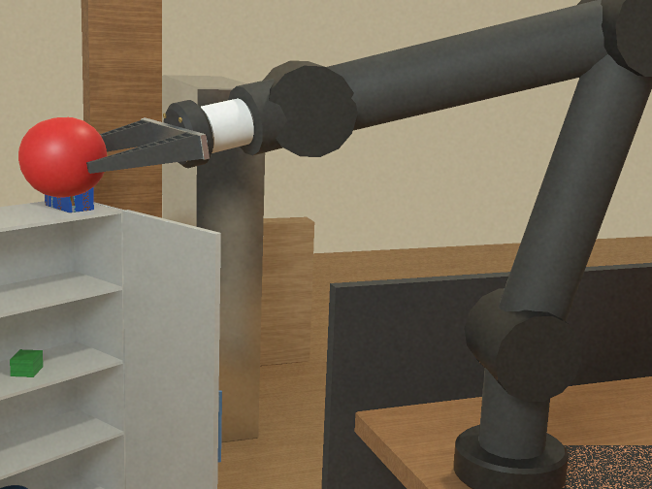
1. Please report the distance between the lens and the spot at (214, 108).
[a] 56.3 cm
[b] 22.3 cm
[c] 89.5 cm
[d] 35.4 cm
c
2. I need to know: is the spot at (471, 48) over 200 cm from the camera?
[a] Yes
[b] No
b
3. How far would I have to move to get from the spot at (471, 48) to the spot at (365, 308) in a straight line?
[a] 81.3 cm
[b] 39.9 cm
b
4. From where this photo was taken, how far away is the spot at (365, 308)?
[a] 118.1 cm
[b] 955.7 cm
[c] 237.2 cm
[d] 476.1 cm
a
